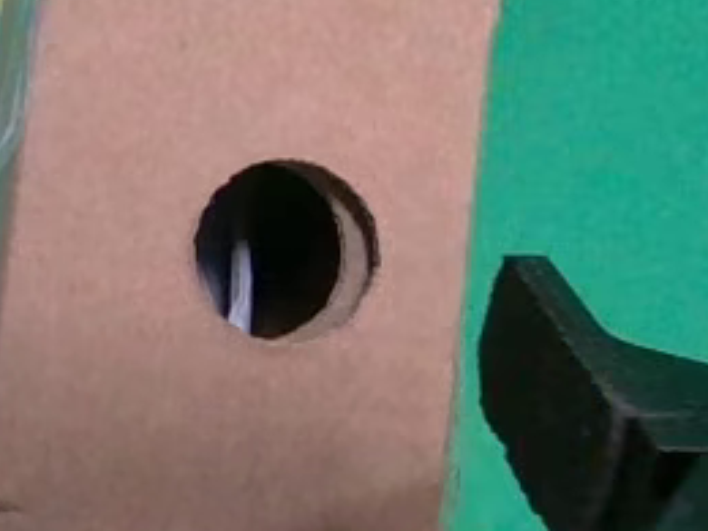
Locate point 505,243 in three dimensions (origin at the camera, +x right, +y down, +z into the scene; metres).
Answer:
(0.047, -0.007, 0.410)

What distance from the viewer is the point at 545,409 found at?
0.476ft

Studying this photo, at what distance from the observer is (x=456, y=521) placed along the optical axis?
0.400m

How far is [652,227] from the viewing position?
16.62 inches

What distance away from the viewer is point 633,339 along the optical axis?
420 mm

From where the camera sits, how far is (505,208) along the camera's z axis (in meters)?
0.410

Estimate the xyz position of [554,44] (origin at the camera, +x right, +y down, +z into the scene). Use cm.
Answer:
(6.3, -7.3, 41.5)

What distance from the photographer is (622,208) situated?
42.0 cm

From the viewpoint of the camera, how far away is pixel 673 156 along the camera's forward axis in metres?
0.425

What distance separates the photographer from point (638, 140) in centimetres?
42.2

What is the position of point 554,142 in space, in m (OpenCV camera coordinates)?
(0.063, -0.041, 0.414)

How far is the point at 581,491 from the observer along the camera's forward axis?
5.37 inches
